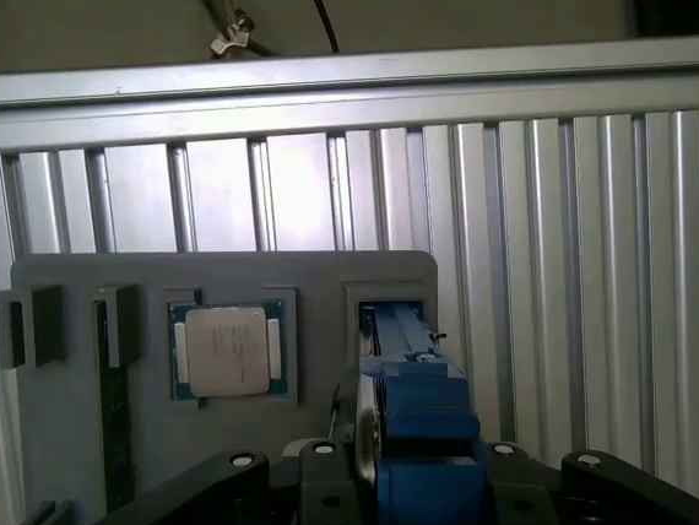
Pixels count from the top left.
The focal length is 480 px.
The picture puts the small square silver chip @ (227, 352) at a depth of 22.6 cm.
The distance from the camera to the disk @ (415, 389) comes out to 11.1 cm.
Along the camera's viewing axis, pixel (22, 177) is 23.7 cm out.
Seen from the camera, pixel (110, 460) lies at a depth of 22.6 cm.
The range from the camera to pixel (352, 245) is 24.6 cm.
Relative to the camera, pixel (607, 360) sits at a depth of 25.7 cm.
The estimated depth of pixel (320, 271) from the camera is 23.8 cm.
